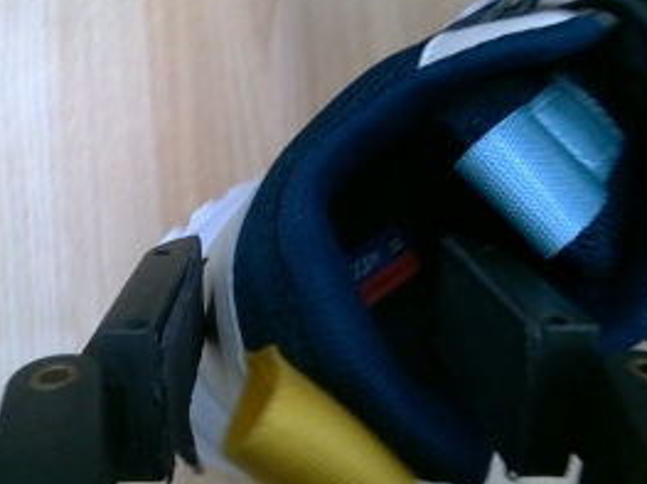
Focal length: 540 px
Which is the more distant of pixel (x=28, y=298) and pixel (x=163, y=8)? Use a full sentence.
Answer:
Between pixel (x=28, y=298) and pixel (x=163, y=8), the greater distance from the camera belongs to pixel (x=163, y=8).
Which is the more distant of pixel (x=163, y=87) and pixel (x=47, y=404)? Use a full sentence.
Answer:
Between pixel (x=163, y=87) and pixel (x=47, y=404), the greater distance from the camera belongs to pixel (x=163, y=87).
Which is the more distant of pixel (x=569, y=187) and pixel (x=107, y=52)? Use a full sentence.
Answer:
Between pixel (x=569, y=187) and pixel (x=107, y=52), the greater distance from the camera belongs to pixel (x=107, y=52).
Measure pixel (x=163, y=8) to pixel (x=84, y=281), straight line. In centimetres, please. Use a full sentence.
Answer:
The vector from pixel (x=163, y=8) to pixel (x=84, y=281) has a length of 9.3 cm.
